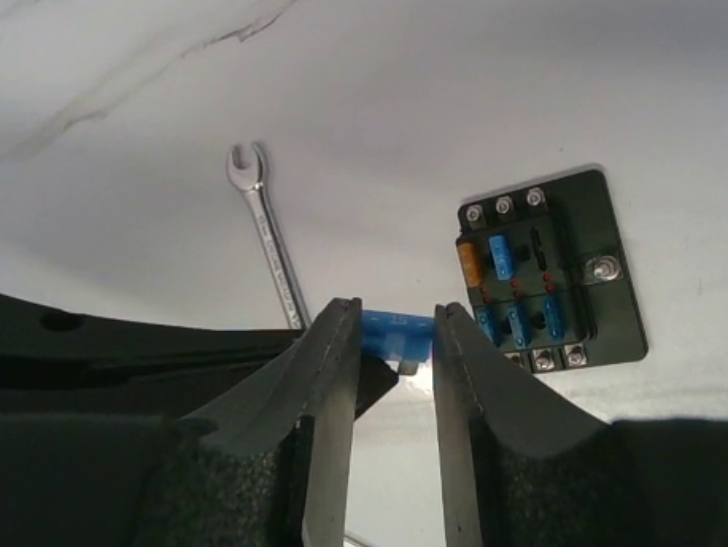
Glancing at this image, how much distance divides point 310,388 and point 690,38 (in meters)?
0.23

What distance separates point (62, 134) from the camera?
464 millimetres

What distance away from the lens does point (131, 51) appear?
0.41 metres

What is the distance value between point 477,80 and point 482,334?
20.1 centimetres

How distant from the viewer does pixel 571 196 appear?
0.875 ft

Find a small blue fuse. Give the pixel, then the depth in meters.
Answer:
(391,331), 0.149 meters

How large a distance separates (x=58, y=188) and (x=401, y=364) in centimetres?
40.4

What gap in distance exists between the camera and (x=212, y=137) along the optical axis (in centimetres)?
38.2

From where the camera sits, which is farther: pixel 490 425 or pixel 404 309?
pixel 404 309

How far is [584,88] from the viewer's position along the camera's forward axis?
26.0cm

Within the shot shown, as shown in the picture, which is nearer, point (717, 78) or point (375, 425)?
point (717, 78)

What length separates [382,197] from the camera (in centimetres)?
32.3

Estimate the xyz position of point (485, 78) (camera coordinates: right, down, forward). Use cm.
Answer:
(5.7, -9.1, 28.3)

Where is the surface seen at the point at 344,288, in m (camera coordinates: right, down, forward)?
(-0.010, 0.008, 0.346)

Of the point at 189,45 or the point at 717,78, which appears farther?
the point at 189,45

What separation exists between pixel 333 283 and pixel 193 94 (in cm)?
14.9

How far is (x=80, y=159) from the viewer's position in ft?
1.50

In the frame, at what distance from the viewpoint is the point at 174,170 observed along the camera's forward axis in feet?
1.32
